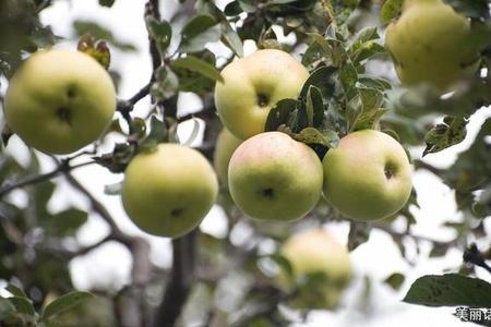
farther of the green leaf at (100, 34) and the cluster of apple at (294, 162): the green leaf
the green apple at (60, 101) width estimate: 2.9 inches
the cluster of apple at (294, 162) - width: 5.8 inches
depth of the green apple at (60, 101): 36.8 inches
